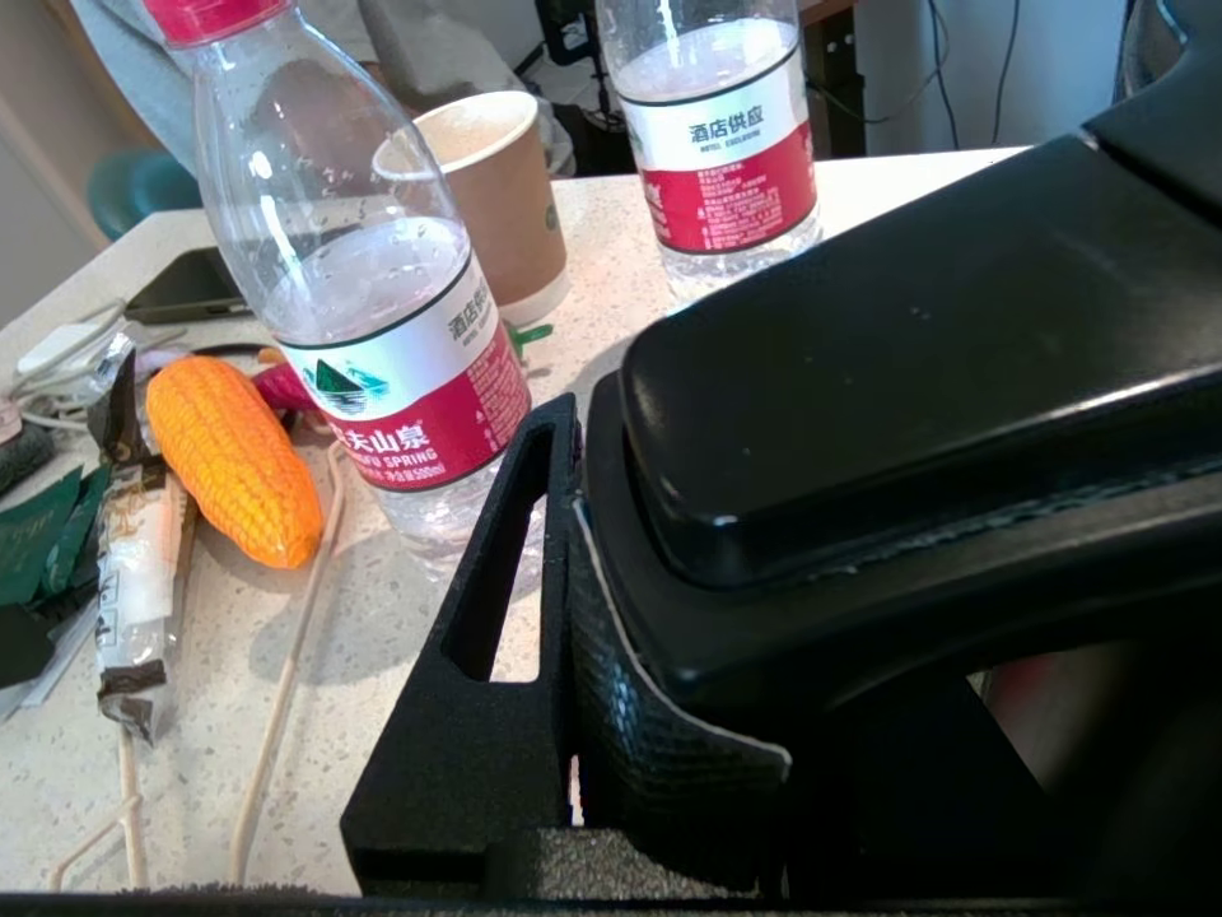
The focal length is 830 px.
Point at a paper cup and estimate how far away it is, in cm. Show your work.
Location: (480, 131)
Endpoints: (469, 97), (560, 301)
Span in the image = sqrt((560 - 469)^2 + (301 - 97)^2) = 223 px
Real span ≈ 10.9 cm
Depth = focal length * real span / span in the image = 830 * 10.9 / 223 = 40.6 cm
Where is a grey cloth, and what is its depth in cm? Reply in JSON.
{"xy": [435, 55], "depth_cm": 78.3}
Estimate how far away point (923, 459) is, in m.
0.06
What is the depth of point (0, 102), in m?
1.54
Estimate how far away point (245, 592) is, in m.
0.33
